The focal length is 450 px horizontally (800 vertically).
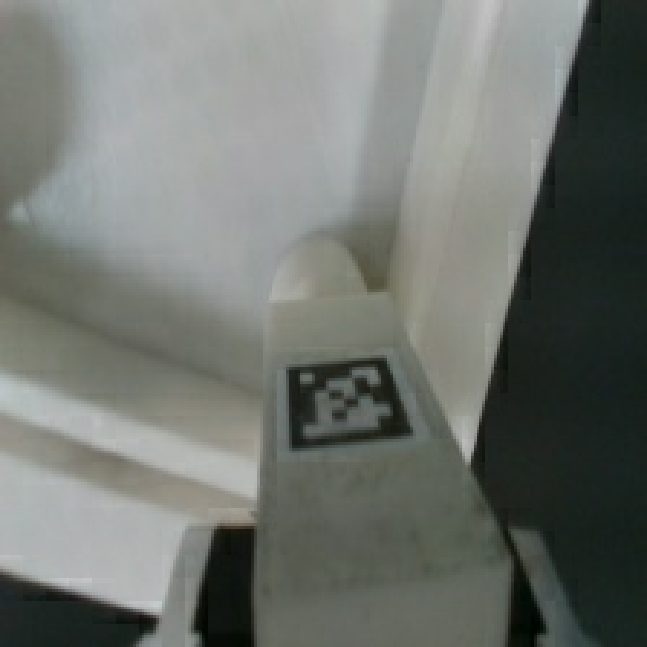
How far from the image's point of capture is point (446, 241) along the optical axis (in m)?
0.118

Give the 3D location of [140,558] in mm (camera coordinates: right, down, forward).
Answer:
(-51, 37, 125)

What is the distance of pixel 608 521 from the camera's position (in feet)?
0.565

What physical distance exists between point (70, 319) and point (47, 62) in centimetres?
4.2

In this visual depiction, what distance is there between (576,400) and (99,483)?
15.4 centimetres

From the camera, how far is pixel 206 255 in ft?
0.457

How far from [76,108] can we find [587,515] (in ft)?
0.618

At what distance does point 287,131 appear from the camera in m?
0.135

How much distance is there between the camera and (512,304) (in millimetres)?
153

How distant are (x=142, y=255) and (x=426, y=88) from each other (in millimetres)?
88

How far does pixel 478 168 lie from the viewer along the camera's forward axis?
11.5 centimetres

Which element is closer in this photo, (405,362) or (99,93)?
(405,362)

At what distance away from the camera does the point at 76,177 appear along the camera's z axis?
132mm

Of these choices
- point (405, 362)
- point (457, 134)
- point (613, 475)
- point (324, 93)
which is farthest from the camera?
point (613, 475)

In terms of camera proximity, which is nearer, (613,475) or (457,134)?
(457,134)

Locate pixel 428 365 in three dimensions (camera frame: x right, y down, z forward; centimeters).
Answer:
(2.7, 0.7, 12.4)

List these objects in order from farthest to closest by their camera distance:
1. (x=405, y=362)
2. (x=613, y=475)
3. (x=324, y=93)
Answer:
1. (x=613, y=475)
2. (x=324, y=93)
3. (x=405, y=362)

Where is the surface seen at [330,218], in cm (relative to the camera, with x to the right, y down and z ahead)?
(0.1, -1.7, 14.0)

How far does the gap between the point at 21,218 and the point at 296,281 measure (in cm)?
8.0

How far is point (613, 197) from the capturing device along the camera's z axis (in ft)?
0.492

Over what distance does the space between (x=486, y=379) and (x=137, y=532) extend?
9.8 centimetres

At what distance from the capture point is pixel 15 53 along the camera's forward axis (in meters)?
0.125
